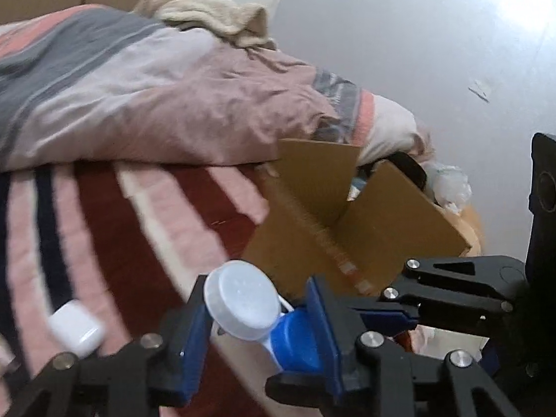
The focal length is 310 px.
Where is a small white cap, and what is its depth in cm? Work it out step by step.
Location: (241, 298)
Endpoints: (220, 266), (266, 336)
Span in pixels = √((266 - 220)² + (336 - 266)²) = 84 px
Real span ≈ 3.1 cm
Distance = focal length × real span / span in pixels = 310 × 3.1 / 84 = 11.4 cm
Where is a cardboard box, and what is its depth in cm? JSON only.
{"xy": [360, 243], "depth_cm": 36.6}
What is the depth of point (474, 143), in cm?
160.4
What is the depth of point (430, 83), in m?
1.763
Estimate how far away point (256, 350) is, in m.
0.282
